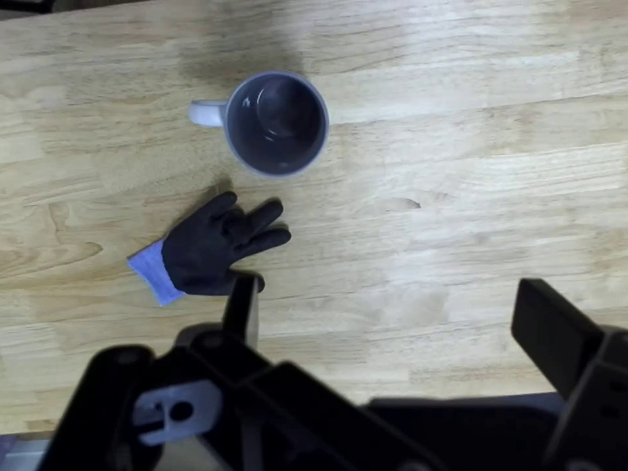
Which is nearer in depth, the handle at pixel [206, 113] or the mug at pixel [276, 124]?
the handle
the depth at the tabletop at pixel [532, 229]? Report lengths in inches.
21.8 in
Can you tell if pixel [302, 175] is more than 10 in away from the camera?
yes
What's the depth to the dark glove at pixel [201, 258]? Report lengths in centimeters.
54.4 cm
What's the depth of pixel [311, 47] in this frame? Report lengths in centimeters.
47.8 cm
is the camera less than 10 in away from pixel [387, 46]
no
